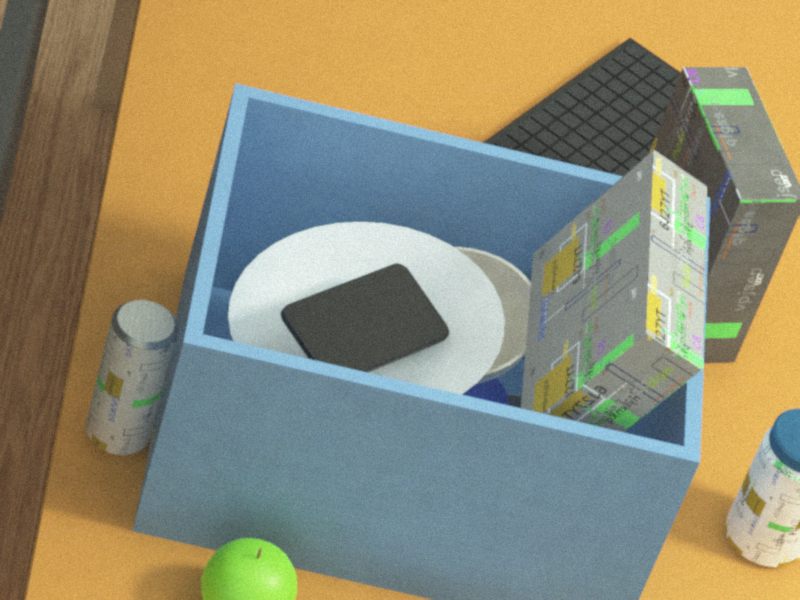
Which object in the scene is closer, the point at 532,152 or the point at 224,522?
the point at 224,522

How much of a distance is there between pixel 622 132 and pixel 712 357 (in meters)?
0.277

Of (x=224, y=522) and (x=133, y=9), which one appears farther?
(x=133, y=9)

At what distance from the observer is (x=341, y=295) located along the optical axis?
2.589 metres

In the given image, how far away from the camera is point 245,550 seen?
254.9 centimetres

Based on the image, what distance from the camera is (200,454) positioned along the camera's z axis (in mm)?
2556

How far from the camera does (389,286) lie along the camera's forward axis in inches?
103.44

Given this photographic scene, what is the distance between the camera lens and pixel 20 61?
2504 mm

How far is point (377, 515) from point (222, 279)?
0.331 metres

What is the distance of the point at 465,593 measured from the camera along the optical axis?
8.657ft

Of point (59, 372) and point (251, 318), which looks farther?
point (59, 372)

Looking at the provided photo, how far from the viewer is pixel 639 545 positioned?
2.581m

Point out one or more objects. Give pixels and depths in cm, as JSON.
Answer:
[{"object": "box", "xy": [619, 301], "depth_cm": 253.8}, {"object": "phone", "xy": [366, 320], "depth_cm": 258.9}]

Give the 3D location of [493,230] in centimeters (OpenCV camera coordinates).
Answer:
(7.8, -5.8, 275.6)

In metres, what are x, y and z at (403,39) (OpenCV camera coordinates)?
(0.003, -0.245, 3.123)

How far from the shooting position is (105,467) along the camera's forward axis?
8.742ft

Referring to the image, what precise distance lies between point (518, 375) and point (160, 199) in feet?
1.146

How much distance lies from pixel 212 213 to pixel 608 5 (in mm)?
772
